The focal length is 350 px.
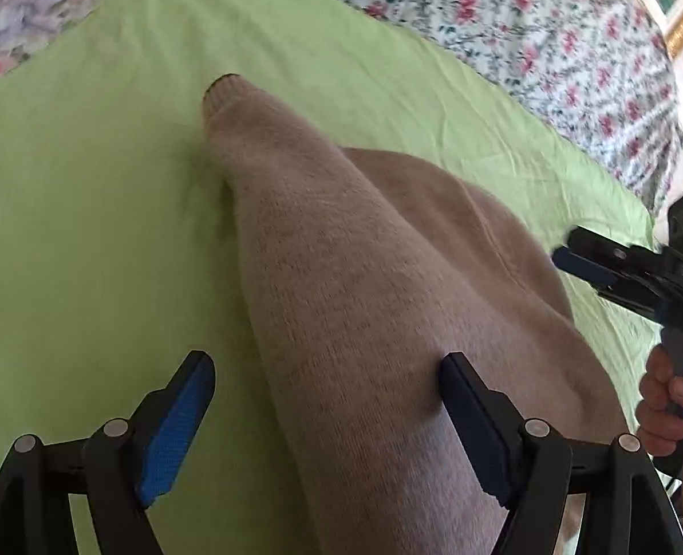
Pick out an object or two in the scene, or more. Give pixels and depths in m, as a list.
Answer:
- light green sheet (47, 220): 0.125 m
- beige knit sweater (367, 290): 0.121 m

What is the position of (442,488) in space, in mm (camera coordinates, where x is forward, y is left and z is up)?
(93, -32, -66)

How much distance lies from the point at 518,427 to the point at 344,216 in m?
0.10

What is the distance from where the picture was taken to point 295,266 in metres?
0.12

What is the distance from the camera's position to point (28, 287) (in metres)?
0.11

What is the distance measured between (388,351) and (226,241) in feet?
0.35

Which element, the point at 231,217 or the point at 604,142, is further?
the point at 604,142

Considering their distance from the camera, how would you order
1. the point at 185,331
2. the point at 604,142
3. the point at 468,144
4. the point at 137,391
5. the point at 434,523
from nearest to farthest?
1. the point at 434,523
2. the point at 137,391
3. the point at 185,331
4. the point at 468,144
5. the point at 604,142

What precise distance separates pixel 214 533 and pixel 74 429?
0.219ft

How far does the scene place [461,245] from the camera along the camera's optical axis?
0.624 feet

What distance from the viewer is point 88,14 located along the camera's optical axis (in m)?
0.19

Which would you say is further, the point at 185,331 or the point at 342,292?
the point at 185,331

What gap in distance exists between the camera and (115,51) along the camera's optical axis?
0.20 m

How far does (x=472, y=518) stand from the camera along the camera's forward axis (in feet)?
0.30

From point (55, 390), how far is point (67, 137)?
5.75 inches

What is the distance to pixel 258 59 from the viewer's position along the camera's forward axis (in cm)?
26.5

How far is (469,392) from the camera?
92mm

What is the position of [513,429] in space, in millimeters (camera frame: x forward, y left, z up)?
(74, -42, -38)
